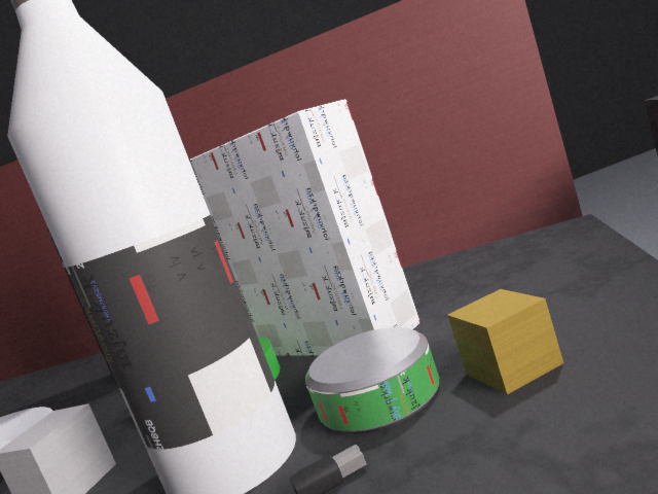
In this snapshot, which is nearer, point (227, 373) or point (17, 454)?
point (227, 373)

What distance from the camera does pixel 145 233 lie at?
29.1 cm

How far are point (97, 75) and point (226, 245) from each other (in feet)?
0.80

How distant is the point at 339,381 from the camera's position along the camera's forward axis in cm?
33.2

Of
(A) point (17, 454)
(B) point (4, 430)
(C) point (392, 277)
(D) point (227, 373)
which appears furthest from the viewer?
(B) point (4, 430)

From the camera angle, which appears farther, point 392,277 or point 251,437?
point 392,277

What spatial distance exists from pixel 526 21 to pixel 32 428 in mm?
694

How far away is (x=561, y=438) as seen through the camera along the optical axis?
0.27 m

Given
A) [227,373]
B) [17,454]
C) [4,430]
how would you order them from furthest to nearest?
1. [4,430]
2. [17,454]
3. [227,373]

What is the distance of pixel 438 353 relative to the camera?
407mm

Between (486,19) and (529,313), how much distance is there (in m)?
0.51

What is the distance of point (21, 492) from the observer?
1.216ft

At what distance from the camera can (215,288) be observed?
31.4 centimetres

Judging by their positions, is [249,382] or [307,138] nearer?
[249,382]

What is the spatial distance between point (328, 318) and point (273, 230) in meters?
0.09

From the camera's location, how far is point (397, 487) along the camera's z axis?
27.3cm

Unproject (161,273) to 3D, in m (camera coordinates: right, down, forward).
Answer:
(-0.090, 0.014, 0.294)

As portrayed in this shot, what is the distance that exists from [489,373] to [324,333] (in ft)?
0.57

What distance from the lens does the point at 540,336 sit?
1.070ft

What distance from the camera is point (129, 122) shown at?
0.946 feet

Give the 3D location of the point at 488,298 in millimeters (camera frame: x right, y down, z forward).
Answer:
(104, 34, 356)

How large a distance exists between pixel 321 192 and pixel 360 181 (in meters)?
0.04

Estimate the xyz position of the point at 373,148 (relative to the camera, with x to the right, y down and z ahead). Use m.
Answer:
(0.063, -0.138, 0.771)
